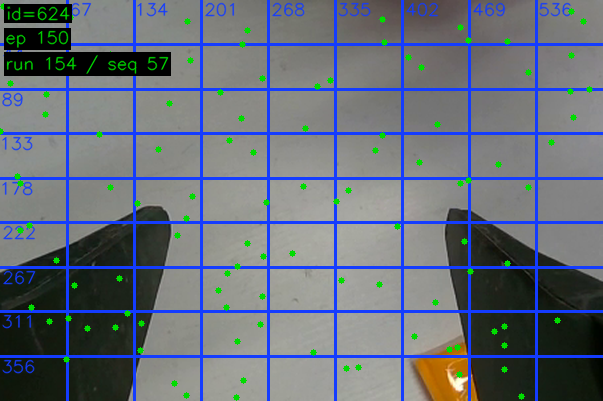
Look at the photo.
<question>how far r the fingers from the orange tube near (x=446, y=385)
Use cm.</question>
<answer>22.4 cm</answer>
